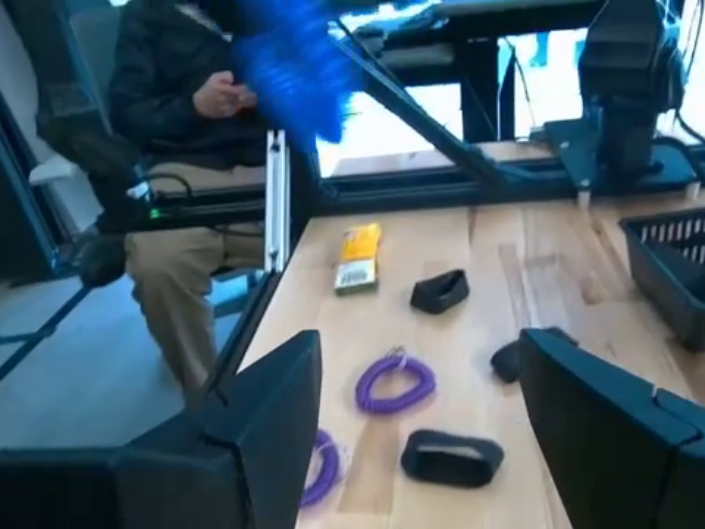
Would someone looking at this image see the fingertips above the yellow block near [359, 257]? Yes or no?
no
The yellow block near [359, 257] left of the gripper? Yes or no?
yes
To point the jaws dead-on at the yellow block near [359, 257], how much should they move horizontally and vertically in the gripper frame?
left 1.4 in; down 3.9 in
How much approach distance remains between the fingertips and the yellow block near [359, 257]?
13.0 in
